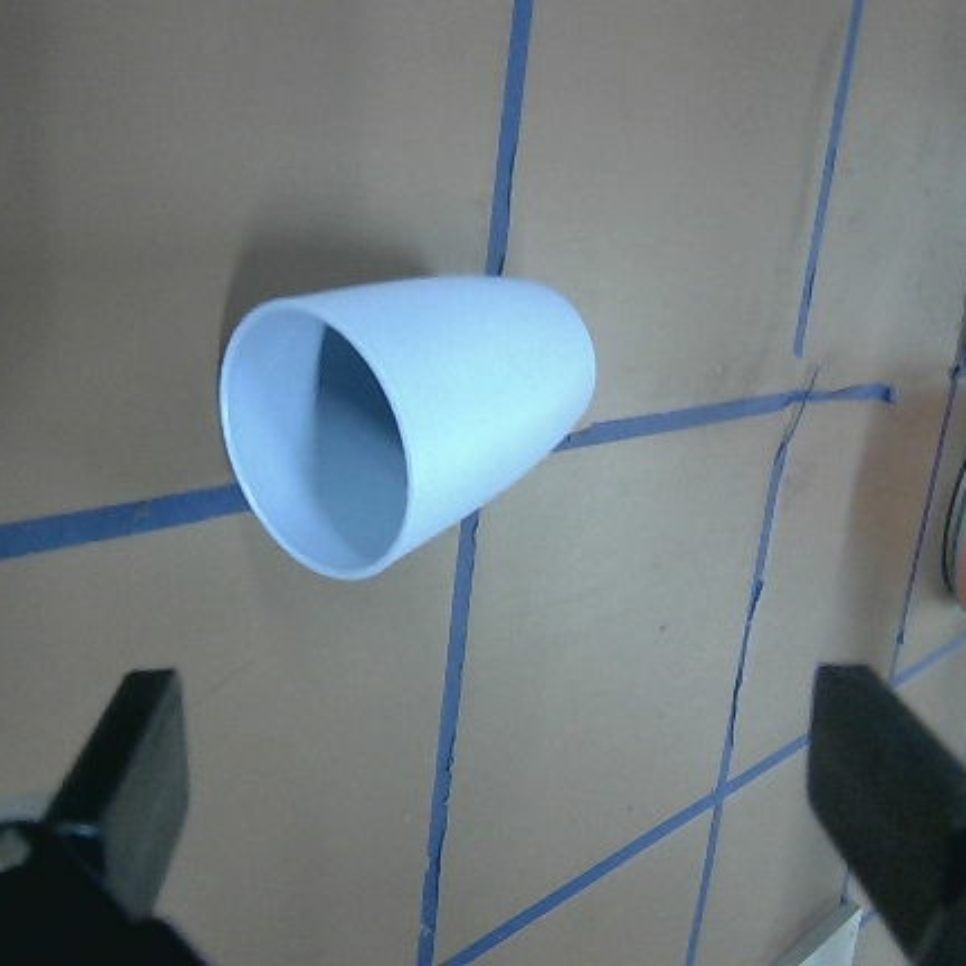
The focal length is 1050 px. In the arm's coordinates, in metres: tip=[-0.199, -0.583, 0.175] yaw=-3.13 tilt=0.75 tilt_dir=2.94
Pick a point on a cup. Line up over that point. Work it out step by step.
Cup: pixel (414, 434)
Where the gripper would land: (53, 417)
Error right in the picture ≈ 0.061 m
Error up in the picture ≈ 0.000 m
Picture right, in the arm's axes = (cos(yaw), sin(yaw)) = (cos(-3.13), sin(-3.13)) = (-1.000, -0.012)
Picture up, in the arm's axes = (-sin(yaw), cos(yaw)) = (0.012, -1.000)
Move = error right * picture right + error up * picture up = 0.061 * (-1.000, -0.012) + 0.000 * (0.012, -1.000) = (-0.061, -0.001) m
Target = tip + move = (-0.199, -0.583) + (-0.061, -0.001) = (-0.260, -0.584) m
Distance to move = sqrt((-0.061)^2 + (-0.001)^2) = 0.061 m
Lined up already (within 0.02 m)? 0.061 >= 0.02, so no
